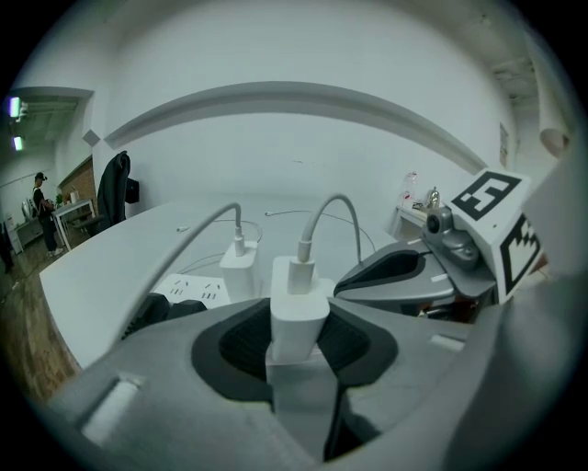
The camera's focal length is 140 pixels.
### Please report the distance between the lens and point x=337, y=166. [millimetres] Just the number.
909

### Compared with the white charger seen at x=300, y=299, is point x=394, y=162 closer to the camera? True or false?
False.

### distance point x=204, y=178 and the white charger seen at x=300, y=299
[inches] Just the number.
48.5

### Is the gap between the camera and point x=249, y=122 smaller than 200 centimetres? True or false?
True.

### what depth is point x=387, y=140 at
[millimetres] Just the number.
794

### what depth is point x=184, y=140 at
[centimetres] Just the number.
83.2

